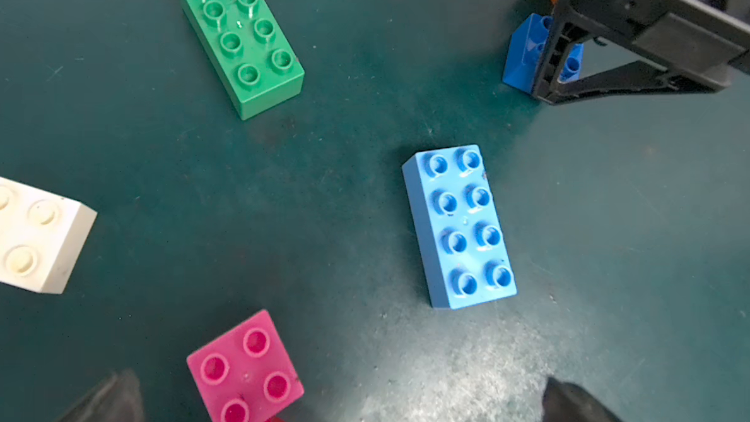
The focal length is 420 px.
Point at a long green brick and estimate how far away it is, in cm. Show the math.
Position in the image: (243, 41)
Edge pixels: (206, 52), (273, 16)
Apparent size = √((273 − 206)² + (52 − 16)²) = 76 px
Actual size ≈ 3.3 cm
Distance from the camera = focal length × actual size ÷ apparent size = 420 × 3.3 ÷ 76 = 18.2 cm
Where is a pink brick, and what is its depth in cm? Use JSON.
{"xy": [243, 373], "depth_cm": 14.8}
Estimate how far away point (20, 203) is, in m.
0.15
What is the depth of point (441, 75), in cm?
21.8
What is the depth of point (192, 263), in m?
0.17
